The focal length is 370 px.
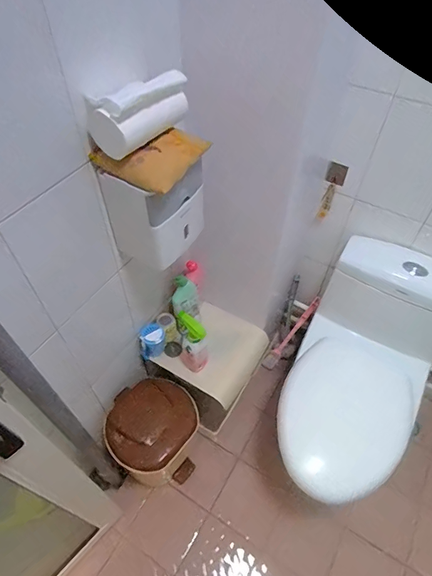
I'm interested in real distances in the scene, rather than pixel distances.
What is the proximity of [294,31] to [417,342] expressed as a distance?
934mm

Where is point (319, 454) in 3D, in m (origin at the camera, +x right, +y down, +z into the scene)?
(0.297, 0.478, 1.071)

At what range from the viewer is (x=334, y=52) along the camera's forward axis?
0.90 meters

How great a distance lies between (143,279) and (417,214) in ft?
2.68

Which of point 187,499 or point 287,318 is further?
point 287,318

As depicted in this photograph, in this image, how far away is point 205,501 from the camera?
1.25 metres

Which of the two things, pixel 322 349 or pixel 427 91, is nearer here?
pixel 427 91

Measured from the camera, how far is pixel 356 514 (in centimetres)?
123.1

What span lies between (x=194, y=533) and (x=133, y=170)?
3.717ft

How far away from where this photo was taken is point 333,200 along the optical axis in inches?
45.04

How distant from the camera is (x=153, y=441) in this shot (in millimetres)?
1077

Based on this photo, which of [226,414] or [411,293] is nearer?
[411,293]

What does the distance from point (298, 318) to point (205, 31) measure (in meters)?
1.02

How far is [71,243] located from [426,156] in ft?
2.89

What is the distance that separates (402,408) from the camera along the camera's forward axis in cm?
105.7

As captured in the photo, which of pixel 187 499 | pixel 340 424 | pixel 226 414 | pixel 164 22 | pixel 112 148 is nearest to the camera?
pixel 112 148

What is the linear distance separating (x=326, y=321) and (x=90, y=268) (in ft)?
2.42

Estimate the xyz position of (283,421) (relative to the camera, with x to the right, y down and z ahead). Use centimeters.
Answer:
(20.5, 40.1, 112.8)

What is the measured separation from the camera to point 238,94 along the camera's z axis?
0.94m

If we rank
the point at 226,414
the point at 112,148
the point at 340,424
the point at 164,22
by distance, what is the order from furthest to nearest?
the point at 226,414 → the point at 340,424 → the point at 164,22 → the point at 112,148

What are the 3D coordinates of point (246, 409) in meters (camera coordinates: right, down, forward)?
(0.117, 0.468, 1.445)

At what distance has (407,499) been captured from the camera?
126.6 cm

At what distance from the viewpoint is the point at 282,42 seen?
2.899 feet
